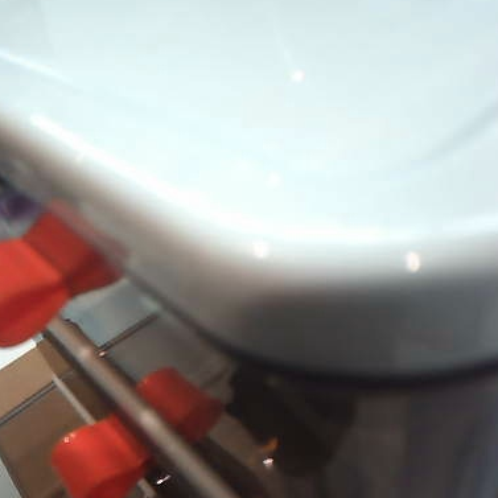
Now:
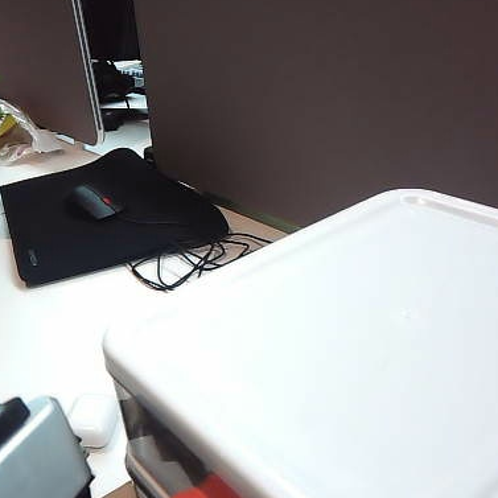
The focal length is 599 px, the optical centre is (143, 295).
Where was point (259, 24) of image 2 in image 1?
out of view
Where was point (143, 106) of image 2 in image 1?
out of view
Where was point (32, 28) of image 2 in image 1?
out of view
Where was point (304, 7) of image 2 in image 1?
out of view
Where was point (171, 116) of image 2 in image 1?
out of view
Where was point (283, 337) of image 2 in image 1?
out of view
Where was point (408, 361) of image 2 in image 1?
out of view
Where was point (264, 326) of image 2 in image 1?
out of view
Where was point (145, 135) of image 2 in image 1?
out of view
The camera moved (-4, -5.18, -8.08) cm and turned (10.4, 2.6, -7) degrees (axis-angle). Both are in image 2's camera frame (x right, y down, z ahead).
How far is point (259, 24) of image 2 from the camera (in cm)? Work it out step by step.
Same point in image 1: out of view, so can't triangulate
Estimated depth ≈ 68.5 cm
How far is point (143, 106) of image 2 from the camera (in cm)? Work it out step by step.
Same point in image 1: out of view, so can't triangulate
Estimated depth ≈ 138.8 cm
